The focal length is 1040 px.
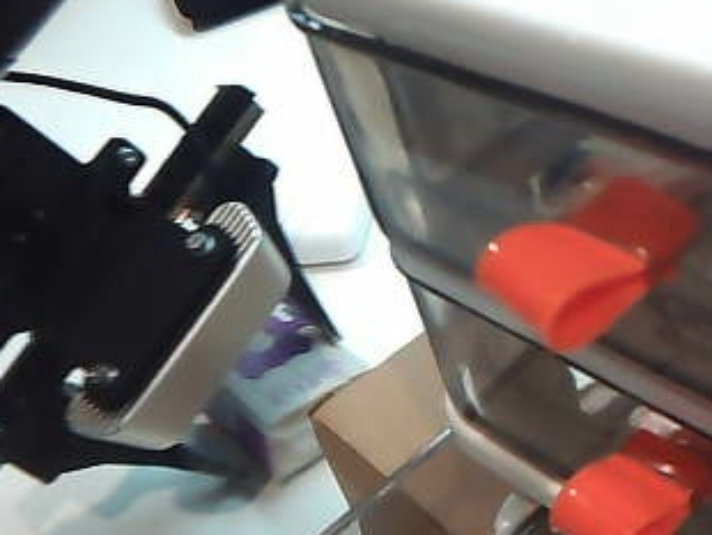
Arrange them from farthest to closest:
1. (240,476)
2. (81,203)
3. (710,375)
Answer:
(240,476) > (81,203) > (710,375)

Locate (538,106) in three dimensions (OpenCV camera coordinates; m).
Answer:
(0.022, -0.019, 0.124)

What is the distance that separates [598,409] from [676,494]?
0.072ft

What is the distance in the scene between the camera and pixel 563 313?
120mm

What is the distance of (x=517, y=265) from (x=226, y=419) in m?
0.301

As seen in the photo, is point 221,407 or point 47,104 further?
point 47,104

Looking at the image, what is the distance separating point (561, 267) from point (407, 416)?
0.175 metres

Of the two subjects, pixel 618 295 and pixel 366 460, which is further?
pixel 366 460

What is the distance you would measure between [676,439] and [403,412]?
14.2 cm

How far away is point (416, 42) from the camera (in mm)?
137

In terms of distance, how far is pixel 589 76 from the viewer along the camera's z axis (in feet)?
0.378

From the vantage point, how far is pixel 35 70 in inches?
30.82

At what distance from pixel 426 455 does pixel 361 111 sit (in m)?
0.140

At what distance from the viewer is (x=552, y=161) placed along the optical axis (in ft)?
0.427

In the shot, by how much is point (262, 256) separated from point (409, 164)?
0.585 feet

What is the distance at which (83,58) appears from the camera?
0.777 metres

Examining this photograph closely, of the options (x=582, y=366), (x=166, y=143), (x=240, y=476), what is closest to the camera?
(x=582, y=366)

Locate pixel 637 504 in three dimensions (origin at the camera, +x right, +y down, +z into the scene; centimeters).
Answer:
(4.2, 3.5, 15.1)

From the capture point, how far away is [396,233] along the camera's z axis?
17.8cm

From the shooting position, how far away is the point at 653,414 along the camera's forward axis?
0.161 metres

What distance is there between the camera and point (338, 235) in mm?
505

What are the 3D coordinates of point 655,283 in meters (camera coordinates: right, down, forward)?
(0.038, 0.002, 0.128)

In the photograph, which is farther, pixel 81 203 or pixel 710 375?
pixel 81 203
